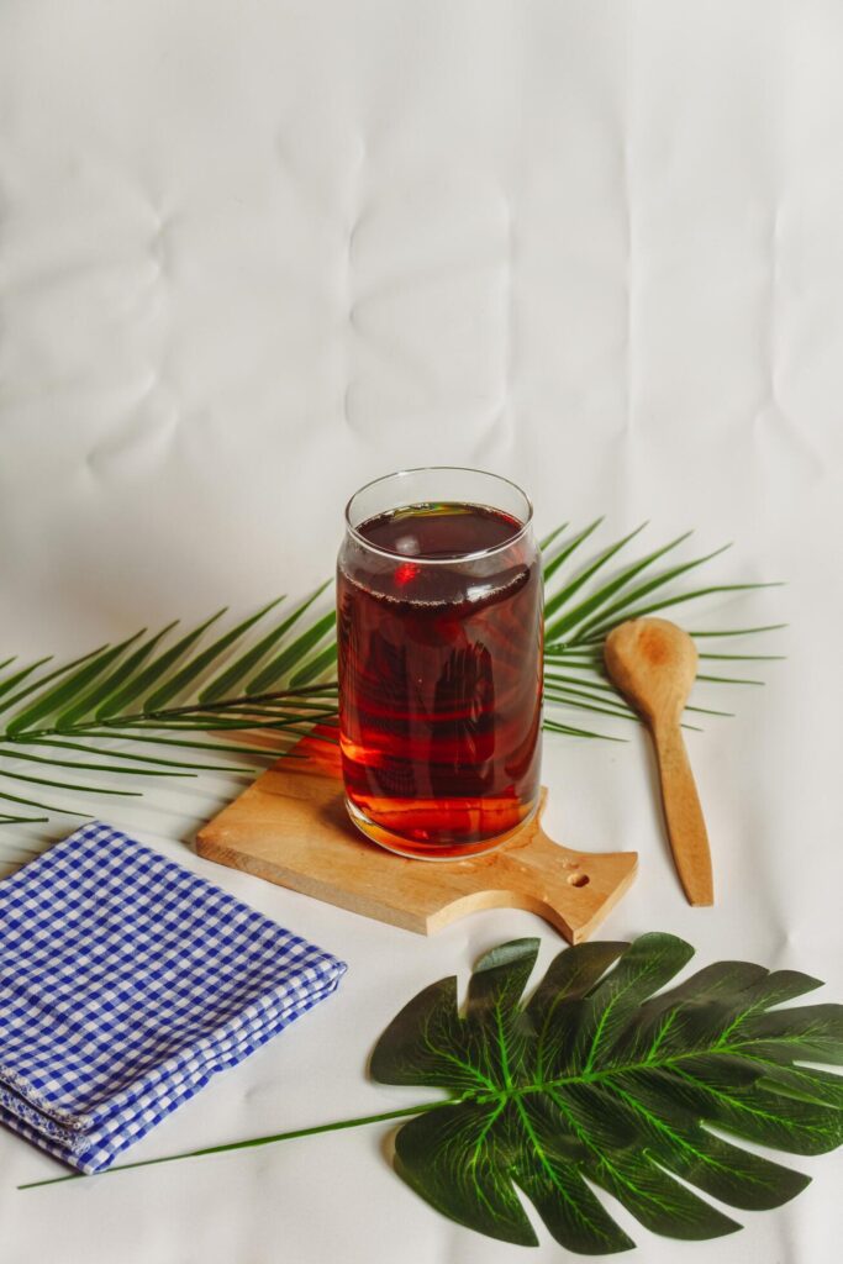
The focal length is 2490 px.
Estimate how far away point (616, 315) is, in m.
1.06
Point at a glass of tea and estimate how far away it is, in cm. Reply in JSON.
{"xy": [440, 662], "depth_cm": 82.8}
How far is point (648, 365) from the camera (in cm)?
106.1
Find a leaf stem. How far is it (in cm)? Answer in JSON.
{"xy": [253, 1143], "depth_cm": 77.3}
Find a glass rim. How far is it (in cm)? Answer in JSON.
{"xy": [454, 557], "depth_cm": 82.3}
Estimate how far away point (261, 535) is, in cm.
105.6
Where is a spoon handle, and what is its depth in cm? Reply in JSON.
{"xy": [684, 815], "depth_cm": 90.5}
